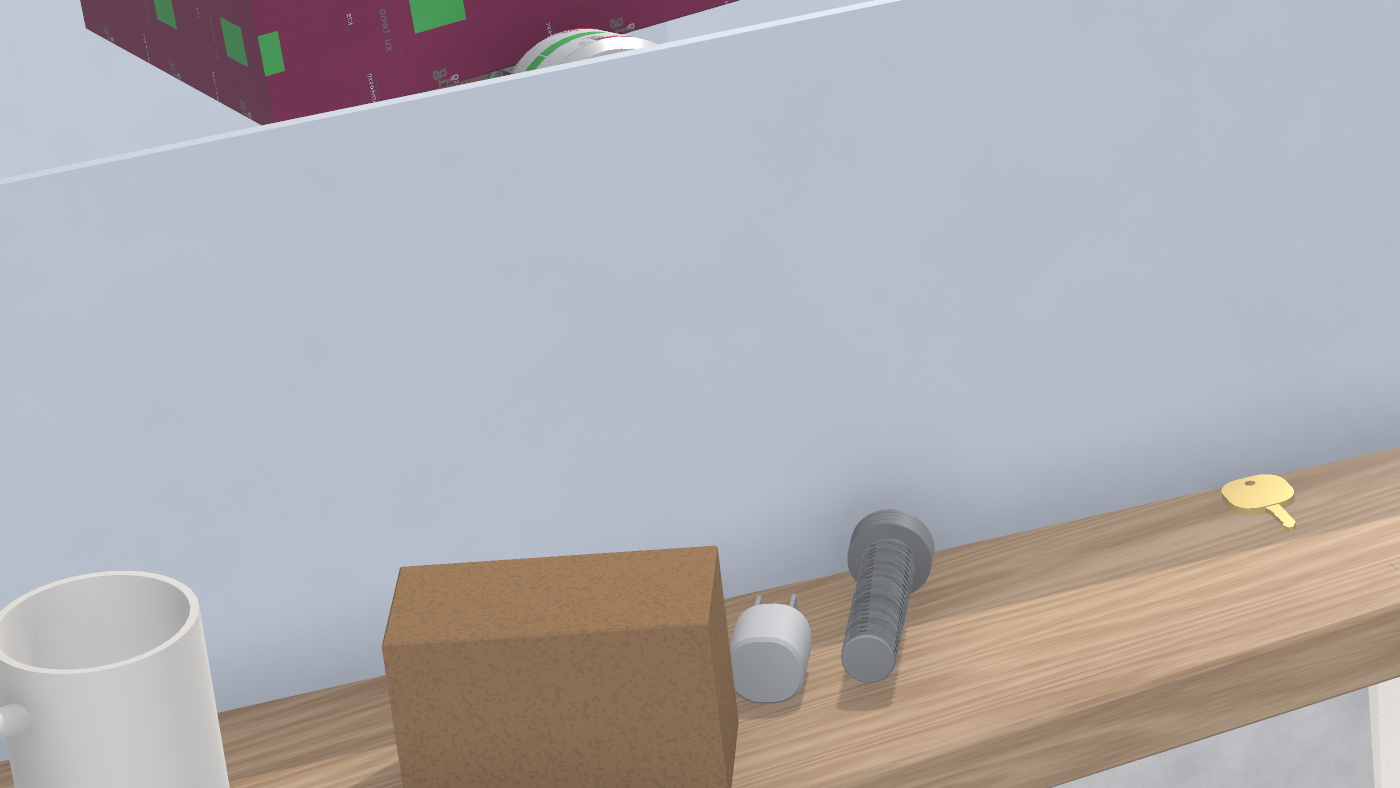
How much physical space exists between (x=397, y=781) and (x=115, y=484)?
14.5 centimetres

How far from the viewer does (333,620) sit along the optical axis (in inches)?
78.56

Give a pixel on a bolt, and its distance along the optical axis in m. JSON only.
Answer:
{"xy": [883, 588], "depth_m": 1.976}

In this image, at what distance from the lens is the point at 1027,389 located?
203.3cm

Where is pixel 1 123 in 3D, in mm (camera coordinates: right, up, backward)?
(-293, 113, -2309)

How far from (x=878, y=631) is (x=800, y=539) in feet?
0.309

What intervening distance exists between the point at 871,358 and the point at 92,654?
31.4cm

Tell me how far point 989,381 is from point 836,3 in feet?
1.310

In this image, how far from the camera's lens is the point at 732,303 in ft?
6.519

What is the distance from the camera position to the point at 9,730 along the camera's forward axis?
182.6 centimetres

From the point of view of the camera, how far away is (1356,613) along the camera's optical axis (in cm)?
197.3

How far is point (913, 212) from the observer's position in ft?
6.534

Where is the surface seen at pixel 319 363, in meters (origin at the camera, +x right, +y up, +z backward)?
(-0.135, 0.011, -1.953)

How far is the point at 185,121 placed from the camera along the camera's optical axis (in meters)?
2.330

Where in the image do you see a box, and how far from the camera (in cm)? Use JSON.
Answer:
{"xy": [563, 672], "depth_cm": 187.8}

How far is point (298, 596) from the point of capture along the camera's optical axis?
6.522ft

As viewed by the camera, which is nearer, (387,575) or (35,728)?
(35,728)

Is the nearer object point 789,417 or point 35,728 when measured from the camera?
point 35,728

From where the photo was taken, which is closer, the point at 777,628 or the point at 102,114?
the point at 777,628
